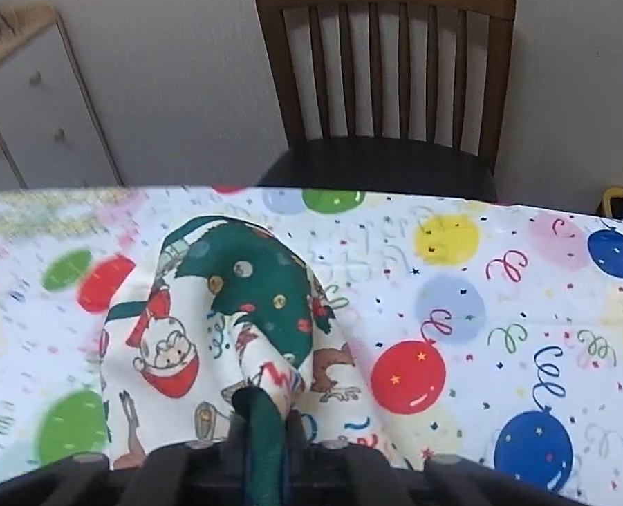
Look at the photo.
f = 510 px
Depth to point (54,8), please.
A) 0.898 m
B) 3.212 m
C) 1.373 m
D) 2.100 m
A
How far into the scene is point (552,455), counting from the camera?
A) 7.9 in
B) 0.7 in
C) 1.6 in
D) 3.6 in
A
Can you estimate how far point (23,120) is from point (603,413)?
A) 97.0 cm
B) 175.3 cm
A
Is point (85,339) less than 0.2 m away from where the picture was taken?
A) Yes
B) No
B
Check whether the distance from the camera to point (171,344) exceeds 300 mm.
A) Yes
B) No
B
